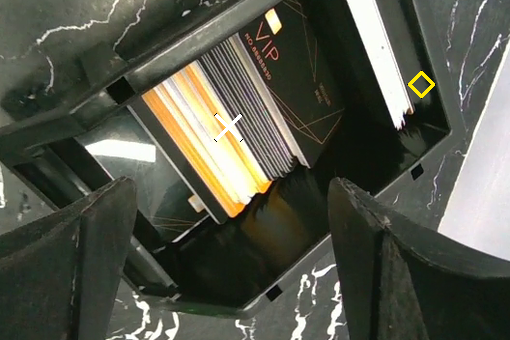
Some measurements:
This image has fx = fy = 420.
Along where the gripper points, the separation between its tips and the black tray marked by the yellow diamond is sixty-four millimetres.
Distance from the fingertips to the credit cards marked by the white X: sixty-one millimetres.
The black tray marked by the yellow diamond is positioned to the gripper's right.
